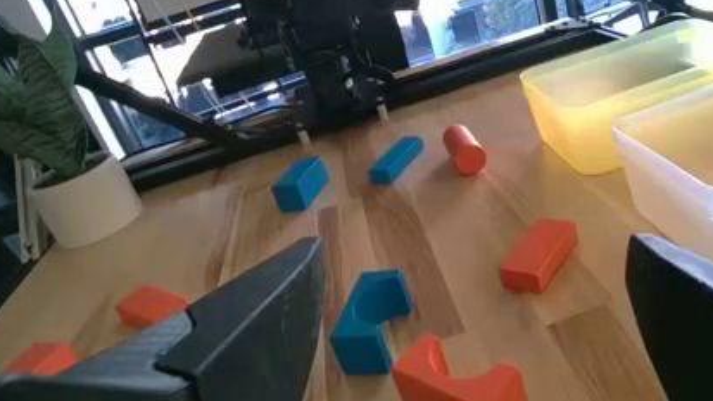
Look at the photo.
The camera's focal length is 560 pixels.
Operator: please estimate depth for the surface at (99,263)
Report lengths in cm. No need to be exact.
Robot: about 61 cm
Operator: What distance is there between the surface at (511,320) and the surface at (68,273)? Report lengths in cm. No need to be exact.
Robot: about 47 cm
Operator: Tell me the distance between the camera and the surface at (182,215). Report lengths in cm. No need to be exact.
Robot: about 65 cm
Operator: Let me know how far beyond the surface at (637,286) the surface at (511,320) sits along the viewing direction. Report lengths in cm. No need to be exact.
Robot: about 24 cm
